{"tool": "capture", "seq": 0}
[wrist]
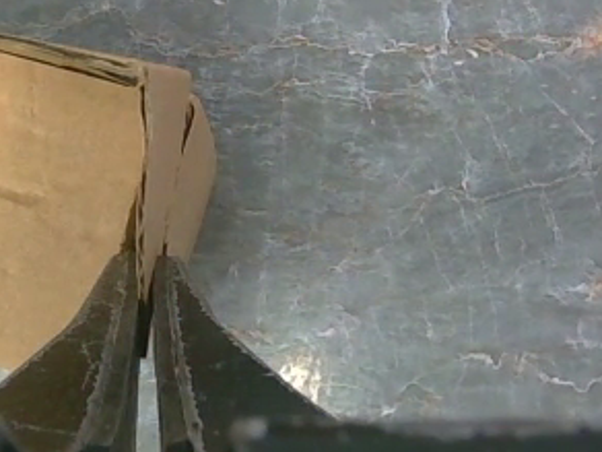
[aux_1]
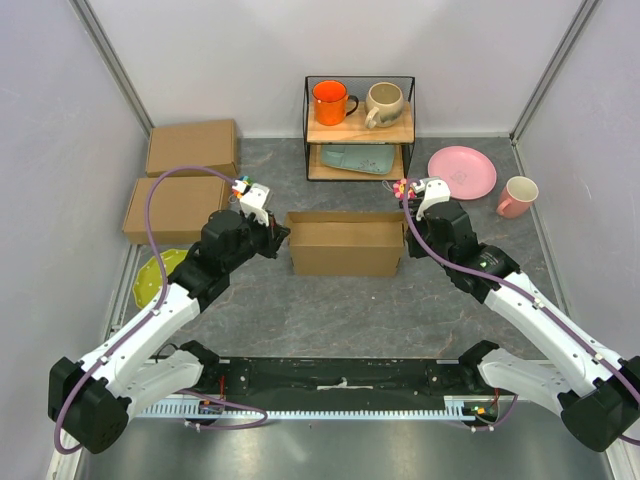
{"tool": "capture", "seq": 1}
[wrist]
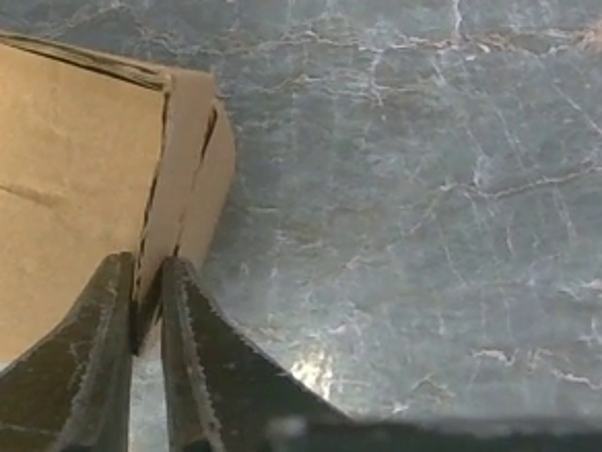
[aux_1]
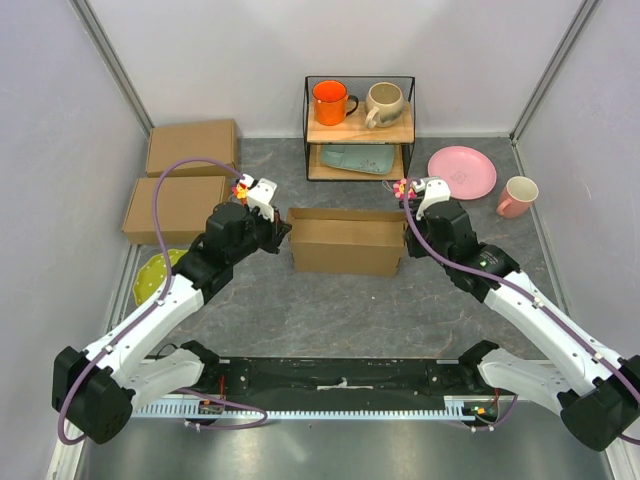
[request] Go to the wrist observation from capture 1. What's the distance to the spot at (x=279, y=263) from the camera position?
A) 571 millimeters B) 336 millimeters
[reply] B
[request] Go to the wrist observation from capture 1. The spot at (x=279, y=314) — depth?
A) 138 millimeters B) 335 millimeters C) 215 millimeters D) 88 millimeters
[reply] B
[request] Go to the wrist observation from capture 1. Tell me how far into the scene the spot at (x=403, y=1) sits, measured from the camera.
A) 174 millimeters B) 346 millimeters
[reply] B
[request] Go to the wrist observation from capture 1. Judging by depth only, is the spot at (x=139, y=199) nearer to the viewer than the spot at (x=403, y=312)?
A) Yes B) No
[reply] A
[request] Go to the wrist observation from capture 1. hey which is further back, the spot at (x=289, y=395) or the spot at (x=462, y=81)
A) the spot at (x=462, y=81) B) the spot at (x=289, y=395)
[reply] A
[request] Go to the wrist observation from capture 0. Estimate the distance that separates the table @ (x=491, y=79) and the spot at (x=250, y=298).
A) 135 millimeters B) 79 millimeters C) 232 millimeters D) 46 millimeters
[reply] A
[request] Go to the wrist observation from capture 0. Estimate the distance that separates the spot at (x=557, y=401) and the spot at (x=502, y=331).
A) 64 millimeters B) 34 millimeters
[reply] B
